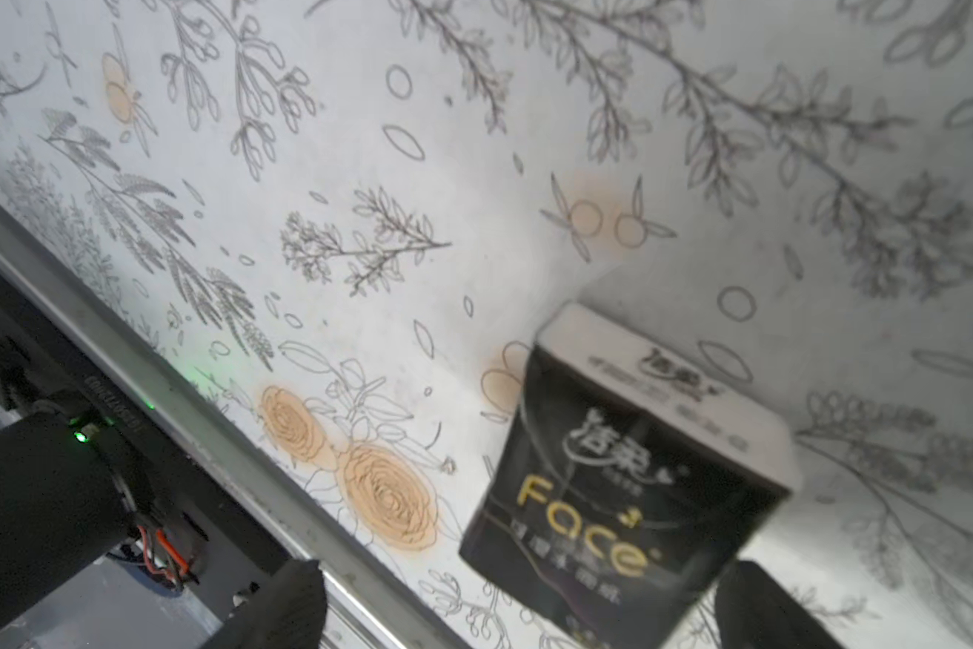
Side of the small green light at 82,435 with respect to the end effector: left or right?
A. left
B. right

A. left

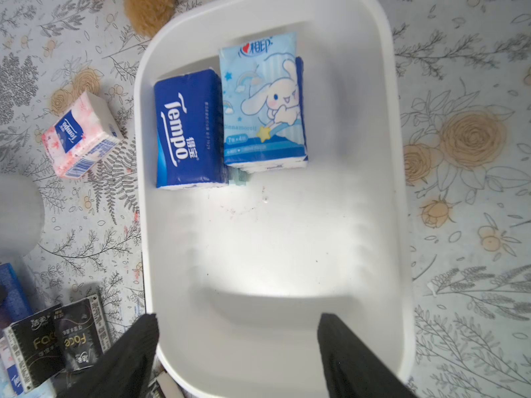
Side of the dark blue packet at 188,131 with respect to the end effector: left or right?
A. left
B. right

A. left

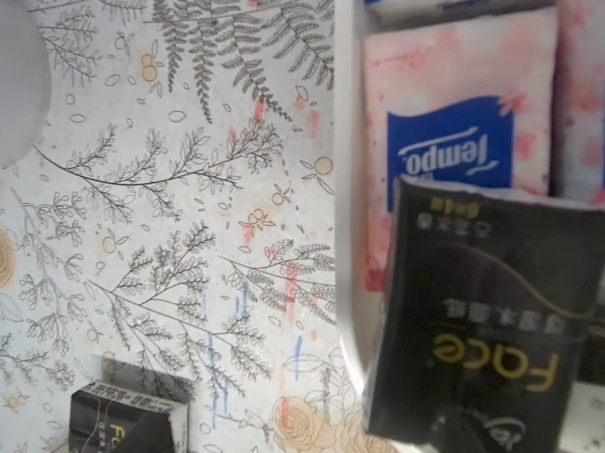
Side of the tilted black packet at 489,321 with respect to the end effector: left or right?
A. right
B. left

A. right

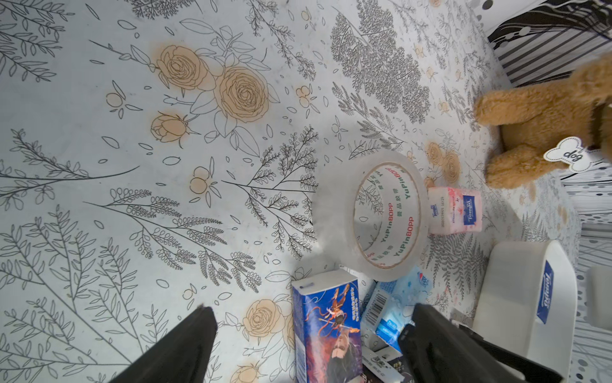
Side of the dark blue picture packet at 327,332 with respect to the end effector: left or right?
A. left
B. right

B. right

